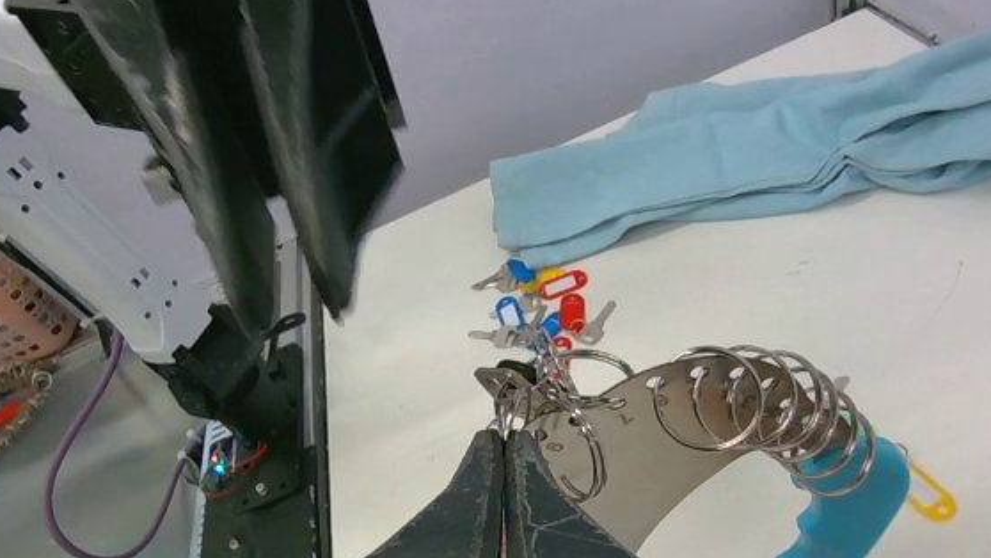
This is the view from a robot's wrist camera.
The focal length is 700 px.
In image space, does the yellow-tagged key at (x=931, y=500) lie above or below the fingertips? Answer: In the camera image, the yellow-tagged key at (x=931, y=500) is below the fingertips.
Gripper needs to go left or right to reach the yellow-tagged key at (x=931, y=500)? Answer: To line up with the yellow-tagged key at (x=931, y=500), the gripper must shift right.
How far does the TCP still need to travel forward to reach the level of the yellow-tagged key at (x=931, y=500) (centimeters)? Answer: In the gripper's forward direction, the gap from the tips to the yellow-tagged key at (x=931, y=500) measures 12.5 cm.
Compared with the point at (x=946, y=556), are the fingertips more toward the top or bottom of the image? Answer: The fingertips are nearer the top of the image than the point at (x=946, y=556).
